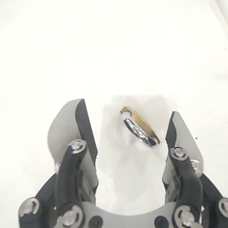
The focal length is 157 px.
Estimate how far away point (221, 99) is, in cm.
16.3
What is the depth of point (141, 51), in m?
0.16
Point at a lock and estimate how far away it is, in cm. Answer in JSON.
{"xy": [140, 132], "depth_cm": 14.2}
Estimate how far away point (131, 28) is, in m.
0.16
